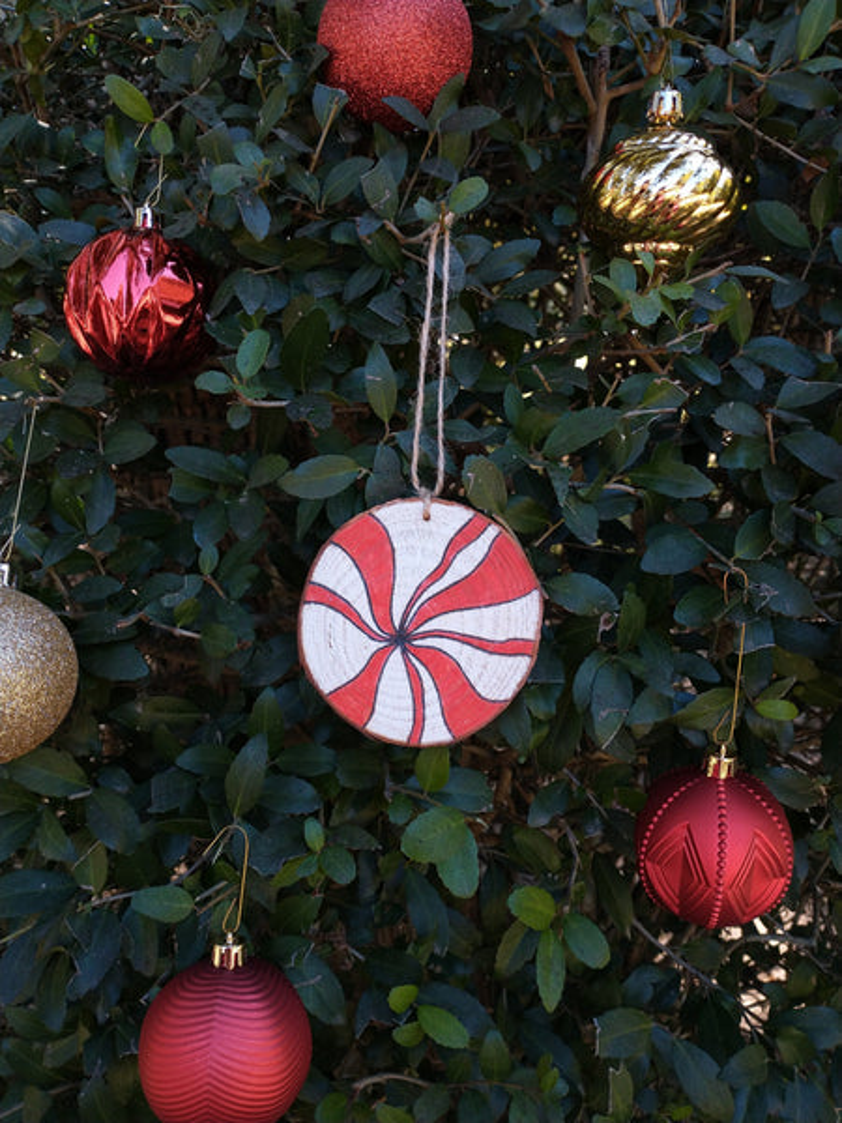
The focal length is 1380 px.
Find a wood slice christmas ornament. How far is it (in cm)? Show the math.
Position in the image: (421, 599)
Opposite edges: (410, 742), (444, 221)
Apparent span = √((444 − 410)² + (742 − 221)²) = 522 px
True span ≈ 20.5 cm
Depth = focal length × true span ÷ apparent span = 1380 × 20.5 ÷ 522 = 54.2 cm
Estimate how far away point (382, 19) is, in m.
0.558
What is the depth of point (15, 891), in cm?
59.2
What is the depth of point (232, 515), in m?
0.586
